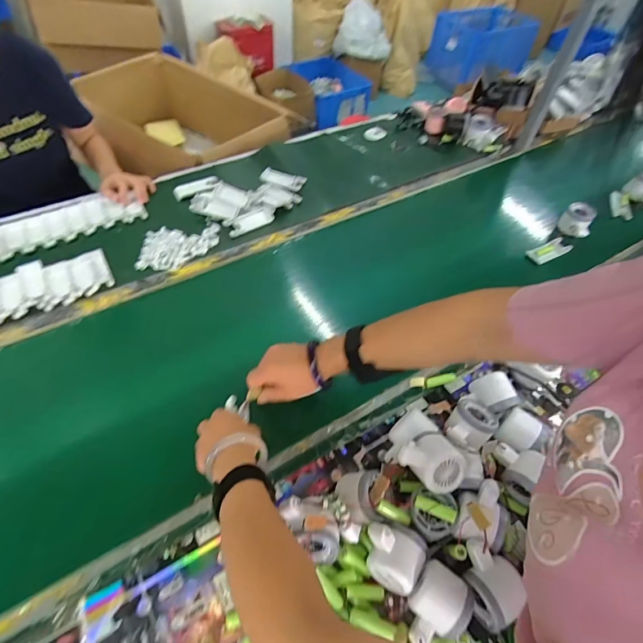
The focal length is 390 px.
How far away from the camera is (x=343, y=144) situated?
3.605 feet

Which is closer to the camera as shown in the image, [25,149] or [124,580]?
[124,580]

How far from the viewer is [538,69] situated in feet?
3.514

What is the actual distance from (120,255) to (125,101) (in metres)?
1.128

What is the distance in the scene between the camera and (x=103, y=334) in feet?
2.333

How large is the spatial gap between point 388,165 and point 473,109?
0.269m

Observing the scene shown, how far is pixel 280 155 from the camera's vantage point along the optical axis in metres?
1.065

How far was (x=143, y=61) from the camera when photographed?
1.394m

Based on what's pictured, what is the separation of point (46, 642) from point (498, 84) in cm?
142.5

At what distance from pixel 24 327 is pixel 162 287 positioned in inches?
9.34

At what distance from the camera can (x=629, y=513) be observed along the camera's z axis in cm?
24.4

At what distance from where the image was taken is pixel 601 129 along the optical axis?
1327 millimetres

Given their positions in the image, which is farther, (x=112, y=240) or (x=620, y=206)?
(x=620, y=206)

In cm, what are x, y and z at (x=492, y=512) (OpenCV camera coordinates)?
(20.9, 23.2, 47.0)

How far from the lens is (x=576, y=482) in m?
0.291

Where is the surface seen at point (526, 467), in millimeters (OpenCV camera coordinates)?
(265, 188, 498)

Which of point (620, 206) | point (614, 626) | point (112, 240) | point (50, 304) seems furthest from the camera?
point (620, 206)

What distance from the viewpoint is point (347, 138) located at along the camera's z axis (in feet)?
3.692

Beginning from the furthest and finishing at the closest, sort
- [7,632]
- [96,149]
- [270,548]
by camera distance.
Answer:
1. [96,149]
2. [7,632]
3. [270,548]

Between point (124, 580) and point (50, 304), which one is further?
point (50, 304)

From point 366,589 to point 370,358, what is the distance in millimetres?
265

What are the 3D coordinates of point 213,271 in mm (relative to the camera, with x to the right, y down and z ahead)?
(-224, -105, 801)

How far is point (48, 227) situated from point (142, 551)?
2.327 ft
